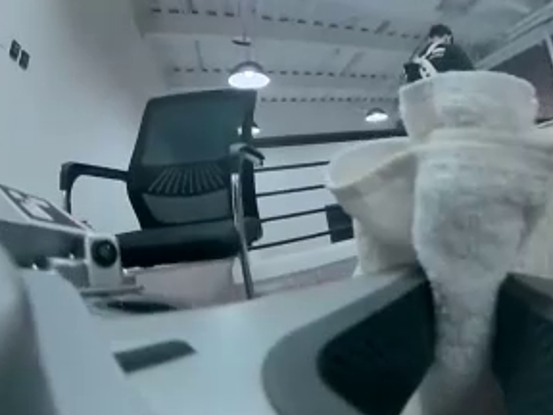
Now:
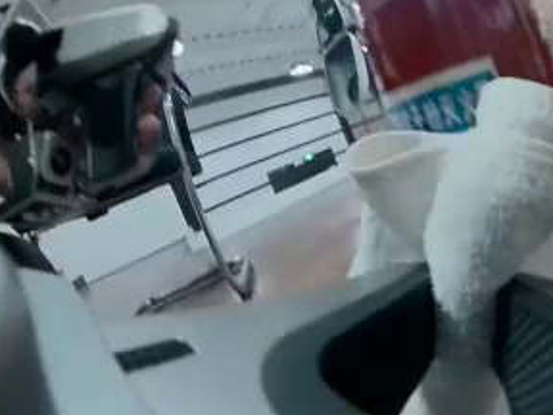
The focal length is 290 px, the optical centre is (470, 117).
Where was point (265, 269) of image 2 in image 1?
hidden
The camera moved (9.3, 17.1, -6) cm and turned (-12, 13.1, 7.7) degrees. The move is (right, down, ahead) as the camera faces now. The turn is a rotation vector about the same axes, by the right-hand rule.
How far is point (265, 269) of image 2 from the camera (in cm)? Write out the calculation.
Match in image 1: hidden, so can't triangulate
Depth ≈ 82.4 cm
